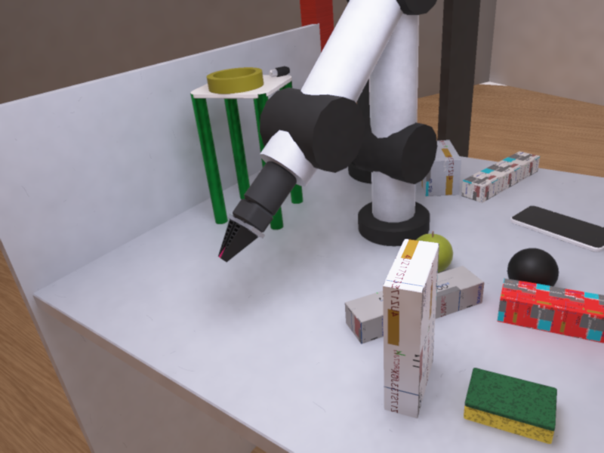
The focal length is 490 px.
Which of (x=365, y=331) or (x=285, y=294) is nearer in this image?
(x=365, y=331)

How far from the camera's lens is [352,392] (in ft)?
1.892

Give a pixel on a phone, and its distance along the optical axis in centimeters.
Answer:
[561, 227], 84.3 centimeters

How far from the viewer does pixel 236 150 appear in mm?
1022

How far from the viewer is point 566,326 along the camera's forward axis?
620mm

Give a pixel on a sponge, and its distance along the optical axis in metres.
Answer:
(512,405), 0.510 metres

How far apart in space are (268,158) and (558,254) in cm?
49.5

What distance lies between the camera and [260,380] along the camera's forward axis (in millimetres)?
605

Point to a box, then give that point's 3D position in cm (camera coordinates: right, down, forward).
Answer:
(500, 177), at (39.5, -9.9, 97.7)

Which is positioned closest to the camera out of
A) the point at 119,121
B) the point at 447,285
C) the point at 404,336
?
the point at 404,336

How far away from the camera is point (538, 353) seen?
60.4 cm

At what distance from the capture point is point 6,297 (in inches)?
91.93

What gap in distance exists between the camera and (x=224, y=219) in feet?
3.220

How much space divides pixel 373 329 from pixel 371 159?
0.982 feet

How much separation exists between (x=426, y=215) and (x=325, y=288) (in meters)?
0.240

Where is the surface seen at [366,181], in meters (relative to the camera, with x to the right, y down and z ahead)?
(0.144, -0.100, 1.090)

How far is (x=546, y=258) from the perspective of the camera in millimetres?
672

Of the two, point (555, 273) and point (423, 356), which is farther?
point (555, 273)

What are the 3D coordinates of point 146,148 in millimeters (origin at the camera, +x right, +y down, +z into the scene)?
(-297, -149, 937)

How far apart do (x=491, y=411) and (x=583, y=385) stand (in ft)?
0.441
